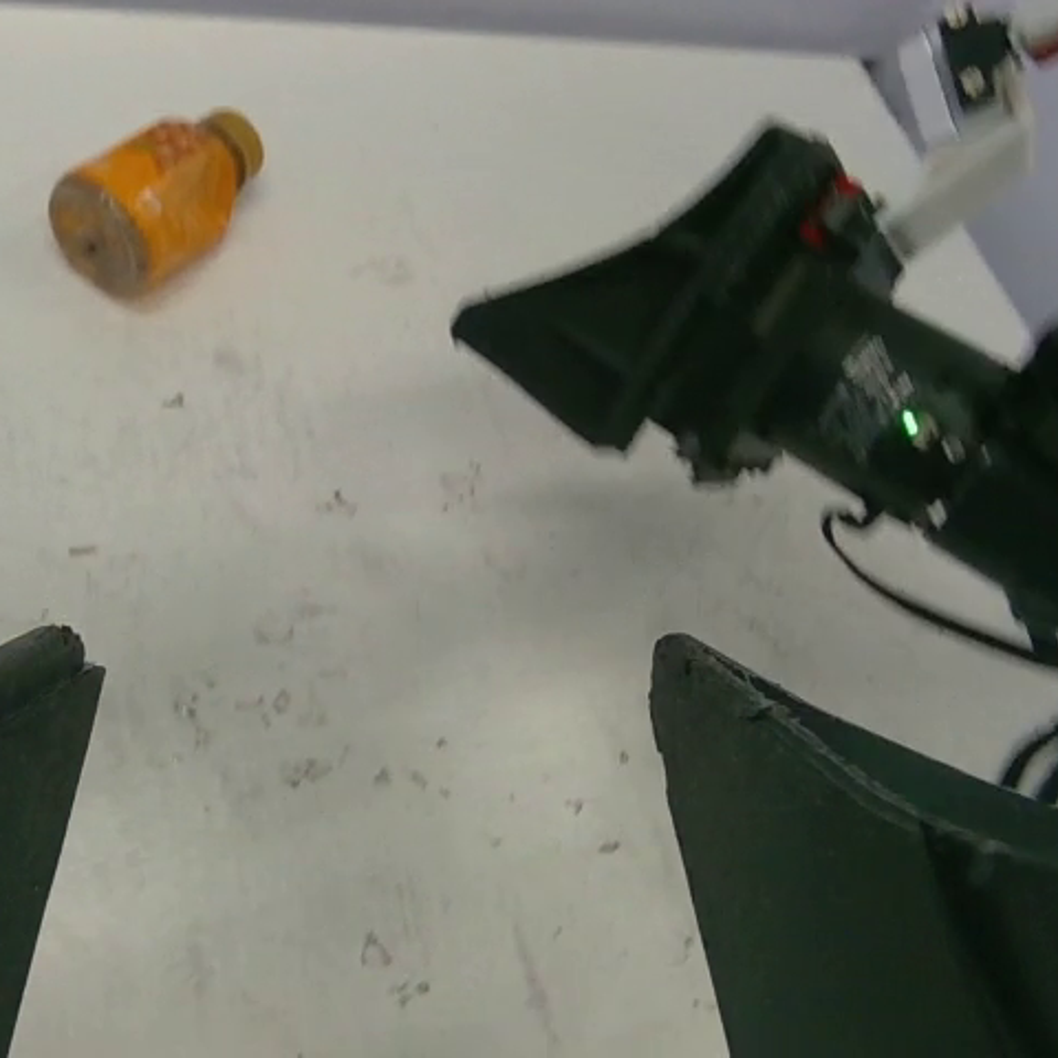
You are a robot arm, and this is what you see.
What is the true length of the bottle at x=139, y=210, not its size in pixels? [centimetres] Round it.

around 12cm

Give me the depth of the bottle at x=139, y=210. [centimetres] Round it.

around 44cm

